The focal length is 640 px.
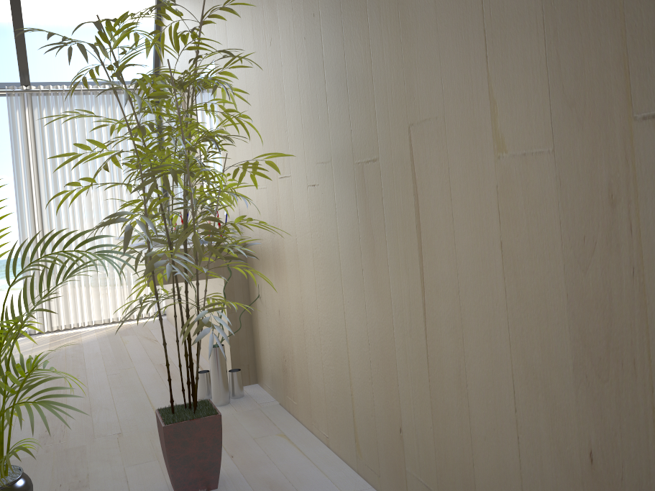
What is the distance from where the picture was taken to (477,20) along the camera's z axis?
55.0 inches

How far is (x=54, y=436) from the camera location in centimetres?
295

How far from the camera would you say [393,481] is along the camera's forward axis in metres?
2.07

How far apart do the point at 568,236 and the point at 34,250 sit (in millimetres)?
1631

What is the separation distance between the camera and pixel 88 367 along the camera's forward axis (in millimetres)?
4176

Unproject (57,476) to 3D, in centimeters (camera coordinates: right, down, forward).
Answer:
(-104, 89, 251)

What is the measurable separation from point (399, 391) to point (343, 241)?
1.81 ft

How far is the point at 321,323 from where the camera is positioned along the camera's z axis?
2515 mm

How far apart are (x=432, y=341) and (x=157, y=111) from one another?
120 centimetres

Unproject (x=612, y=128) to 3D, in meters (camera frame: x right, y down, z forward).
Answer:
(0.49, -0.20, 1.10)

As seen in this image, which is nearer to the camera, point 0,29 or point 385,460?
point 385,460

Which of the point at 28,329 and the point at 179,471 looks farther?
the point at 28,329

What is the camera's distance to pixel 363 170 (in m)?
2.02

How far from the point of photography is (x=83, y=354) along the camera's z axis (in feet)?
15.1

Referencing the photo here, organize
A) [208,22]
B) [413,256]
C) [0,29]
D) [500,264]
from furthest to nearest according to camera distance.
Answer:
1. [0,29]
2. [208,22]
3. [413,256]
4. [500,264]

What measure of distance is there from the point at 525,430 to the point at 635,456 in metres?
0.30

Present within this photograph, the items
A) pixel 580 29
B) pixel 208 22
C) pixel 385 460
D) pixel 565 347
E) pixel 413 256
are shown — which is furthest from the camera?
pixel 208 22

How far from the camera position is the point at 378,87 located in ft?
6.10

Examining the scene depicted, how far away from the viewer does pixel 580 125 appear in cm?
116

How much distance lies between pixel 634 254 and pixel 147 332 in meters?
4.59

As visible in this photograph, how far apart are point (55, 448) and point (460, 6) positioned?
2.46m

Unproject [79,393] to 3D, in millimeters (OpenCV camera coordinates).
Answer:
(-1385, 824, 3608)

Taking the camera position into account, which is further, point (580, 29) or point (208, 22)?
point (208, 22)
